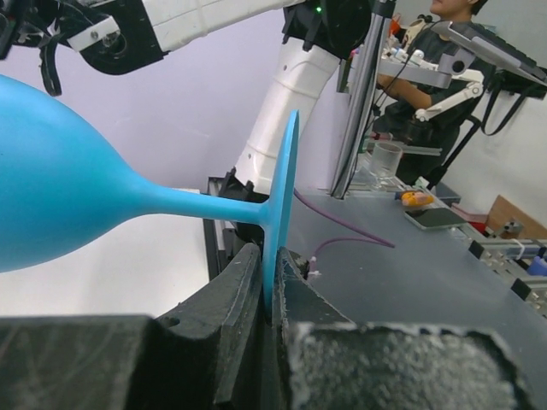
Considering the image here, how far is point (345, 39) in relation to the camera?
1.373 feet

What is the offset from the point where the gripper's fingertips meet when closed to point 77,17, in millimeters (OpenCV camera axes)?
(-149, -162, 137)

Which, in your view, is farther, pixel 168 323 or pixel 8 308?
pixel 8 308

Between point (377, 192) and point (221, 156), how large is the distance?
39.7 centimetres

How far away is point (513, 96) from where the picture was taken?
2345mm

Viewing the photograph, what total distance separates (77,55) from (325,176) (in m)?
0.55

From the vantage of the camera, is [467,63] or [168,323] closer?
[168,323]

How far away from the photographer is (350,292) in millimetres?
570

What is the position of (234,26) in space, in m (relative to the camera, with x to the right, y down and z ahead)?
(-0.071, -0.329, 0.685)

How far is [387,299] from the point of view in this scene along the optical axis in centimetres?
57.1

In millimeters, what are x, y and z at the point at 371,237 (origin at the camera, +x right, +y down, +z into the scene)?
(194, 64, 729)

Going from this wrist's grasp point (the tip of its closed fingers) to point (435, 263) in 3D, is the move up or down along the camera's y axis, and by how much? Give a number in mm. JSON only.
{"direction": "down", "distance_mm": 91}

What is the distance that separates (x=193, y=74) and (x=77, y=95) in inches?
8.51

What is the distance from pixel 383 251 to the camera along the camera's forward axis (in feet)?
2.27

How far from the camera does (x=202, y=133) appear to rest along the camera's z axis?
2.542ft

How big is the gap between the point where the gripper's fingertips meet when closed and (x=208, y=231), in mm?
526

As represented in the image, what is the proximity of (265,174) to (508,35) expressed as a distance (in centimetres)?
268.1

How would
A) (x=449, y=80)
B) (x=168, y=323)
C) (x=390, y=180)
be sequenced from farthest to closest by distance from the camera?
(x=390, y=180), (x=449, y=80), (x=168, y=323)

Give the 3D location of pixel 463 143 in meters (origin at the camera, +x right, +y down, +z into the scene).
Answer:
(0.890, -0.289, 1.710)

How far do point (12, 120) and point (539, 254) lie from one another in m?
0.92

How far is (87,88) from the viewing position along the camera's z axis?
27.04 inches

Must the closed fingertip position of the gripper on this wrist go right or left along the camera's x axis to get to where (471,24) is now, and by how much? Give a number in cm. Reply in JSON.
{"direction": "right", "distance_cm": 30.4}

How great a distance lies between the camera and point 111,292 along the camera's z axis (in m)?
0.50

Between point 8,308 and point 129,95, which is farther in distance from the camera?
point 129,95

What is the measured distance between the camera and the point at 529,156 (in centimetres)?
225.4

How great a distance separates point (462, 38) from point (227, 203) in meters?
0.59

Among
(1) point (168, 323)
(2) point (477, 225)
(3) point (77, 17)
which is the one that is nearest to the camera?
(1) point (168, 323)
